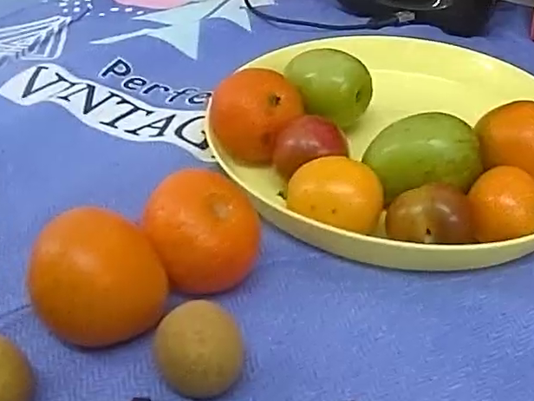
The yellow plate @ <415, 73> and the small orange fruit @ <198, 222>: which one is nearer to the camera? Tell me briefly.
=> Pretty sure it's the small orange fruit.
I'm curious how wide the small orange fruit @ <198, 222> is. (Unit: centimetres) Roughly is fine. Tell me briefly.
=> It measures about 4 cm.
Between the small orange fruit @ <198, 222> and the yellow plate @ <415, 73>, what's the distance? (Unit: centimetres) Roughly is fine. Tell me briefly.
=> Roughly 21 cm.
